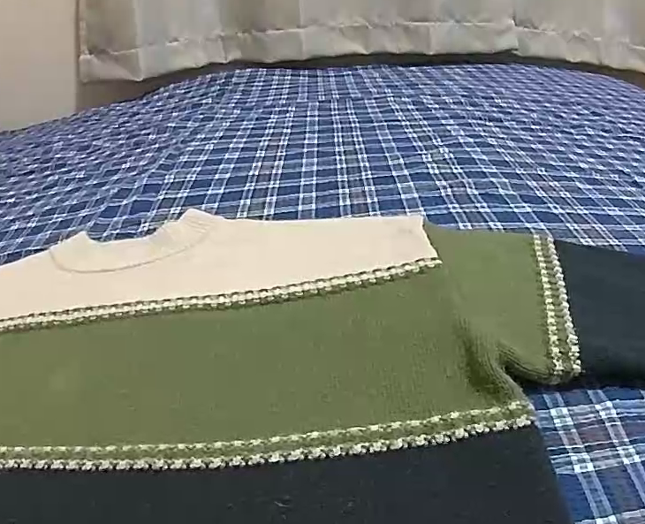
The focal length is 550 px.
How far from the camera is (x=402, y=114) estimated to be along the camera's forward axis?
2.476 ft

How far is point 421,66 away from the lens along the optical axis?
1.114 meters

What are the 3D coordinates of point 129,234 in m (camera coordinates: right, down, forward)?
(-0.171, -0.030, 0.471)

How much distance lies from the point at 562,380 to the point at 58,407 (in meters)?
0.261

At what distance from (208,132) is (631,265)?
0.563m

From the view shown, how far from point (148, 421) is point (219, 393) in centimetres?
3.8

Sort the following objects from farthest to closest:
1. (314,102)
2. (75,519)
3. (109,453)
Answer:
(314,102) > (109,453) > (75,519)

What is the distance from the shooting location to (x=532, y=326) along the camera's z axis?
275mm

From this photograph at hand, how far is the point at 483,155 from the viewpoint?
1.902ft

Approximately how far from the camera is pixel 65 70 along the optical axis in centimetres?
120.0

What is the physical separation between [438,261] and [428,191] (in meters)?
0.159

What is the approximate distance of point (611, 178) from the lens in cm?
51.5

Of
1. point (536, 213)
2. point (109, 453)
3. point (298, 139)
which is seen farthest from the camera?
point (298, 139)

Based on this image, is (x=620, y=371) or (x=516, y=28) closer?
(x=620, y=371)

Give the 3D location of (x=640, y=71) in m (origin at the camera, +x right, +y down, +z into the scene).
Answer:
(0.707, -0.484, 1.081)

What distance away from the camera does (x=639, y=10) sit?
101.5 centimetres

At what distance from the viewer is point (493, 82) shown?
959mm

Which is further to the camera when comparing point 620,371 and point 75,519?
point 620,371

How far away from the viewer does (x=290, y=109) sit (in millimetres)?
826

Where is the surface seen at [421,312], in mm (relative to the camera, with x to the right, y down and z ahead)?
(54, 27, 298)

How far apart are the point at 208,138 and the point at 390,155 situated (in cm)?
25.1

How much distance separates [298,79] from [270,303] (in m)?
0.822

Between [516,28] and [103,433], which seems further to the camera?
[516,28]
